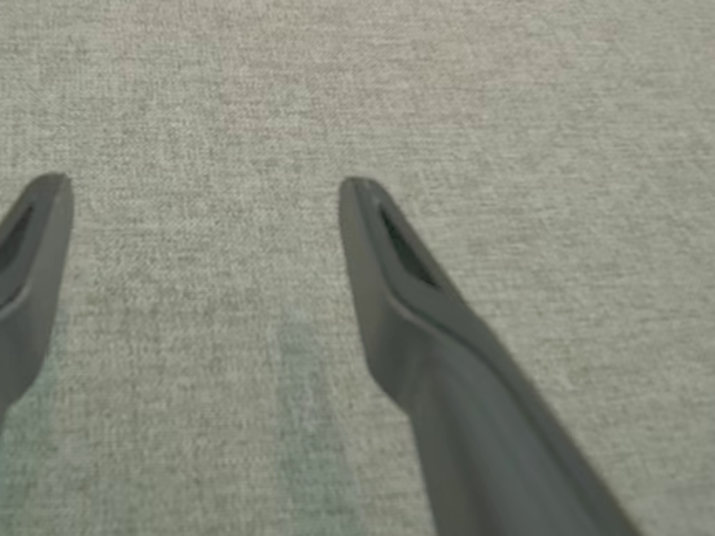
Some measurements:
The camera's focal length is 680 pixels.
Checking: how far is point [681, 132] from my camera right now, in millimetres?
The z-distance from the camera to point [681, 132] is 194 mm.
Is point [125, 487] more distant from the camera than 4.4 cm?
Yep
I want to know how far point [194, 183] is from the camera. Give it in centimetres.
Point [194, 183] sits 13.8 cm from the camera.
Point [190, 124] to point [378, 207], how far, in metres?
The vector from point [190, 124] to point [378, 207] has a length of 0.063 m.
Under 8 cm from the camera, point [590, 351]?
Nope
